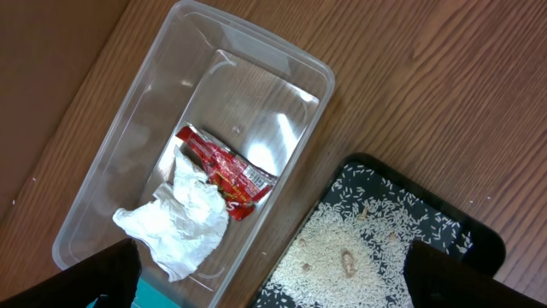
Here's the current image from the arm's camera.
(1) How far across, left or right, is the red wrapper at column 244, row 182 from the jaws? In mm, please. Roughly is fine. Number only. Count left as positive.
Solution: 35
(2) gripper pushed 400 mm where it points... still short of the red wrapper at column 244, row 182?
Solution: No.
